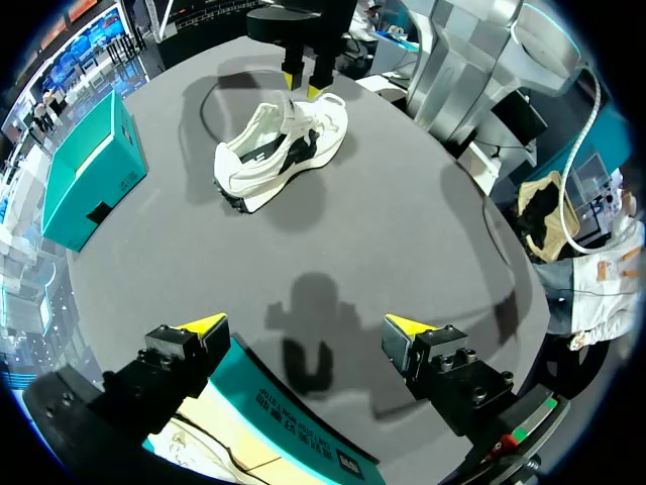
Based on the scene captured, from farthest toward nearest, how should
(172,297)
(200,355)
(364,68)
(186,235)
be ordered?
(364,68), (186,235), (172,297), (200,355)

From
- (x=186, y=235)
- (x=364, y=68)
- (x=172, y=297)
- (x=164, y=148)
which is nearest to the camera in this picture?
(x=172, y=297)

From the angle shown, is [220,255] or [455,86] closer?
[220,255]

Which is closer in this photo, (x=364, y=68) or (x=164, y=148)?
(x=164, y=148)

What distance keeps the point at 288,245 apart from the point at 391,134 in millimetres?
346

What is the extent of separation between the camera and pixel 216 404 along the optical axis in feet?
0.452

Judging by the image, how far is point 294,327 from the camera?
297 mm

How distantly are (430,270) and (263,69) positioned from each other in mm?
713

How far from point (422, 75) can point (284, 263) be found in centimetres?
84.9

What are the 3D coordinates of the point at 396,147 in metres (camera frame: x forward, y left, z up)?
(0.418, -0.178, 0.211)

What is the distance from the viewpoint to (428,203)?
381mm

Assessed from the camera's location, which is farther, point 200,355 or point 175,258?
point 175,258

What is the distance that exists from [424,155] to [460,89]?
0.389 meters

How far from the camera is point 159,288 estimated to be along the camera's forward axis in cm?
29.3

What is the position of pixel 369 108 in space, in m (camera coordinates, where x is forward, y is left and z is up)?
(0.454, -0.137, 0.337)

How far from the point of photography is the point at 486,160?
76.7 centimetres

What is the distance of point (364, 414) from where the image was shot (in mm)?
257

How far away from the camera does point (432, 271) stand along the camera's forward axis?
339 millimetres

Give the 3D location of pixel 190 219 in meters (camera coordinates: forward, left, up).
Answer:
(0.334, 0.225, 0.040)

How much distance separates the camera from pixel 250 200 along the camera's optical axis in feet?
1.079

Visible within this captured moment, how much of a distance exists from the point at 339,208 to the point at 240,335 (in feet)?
0.858

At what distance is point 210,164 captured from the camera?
372mm

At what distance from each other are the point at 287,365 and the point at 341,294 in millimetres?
138
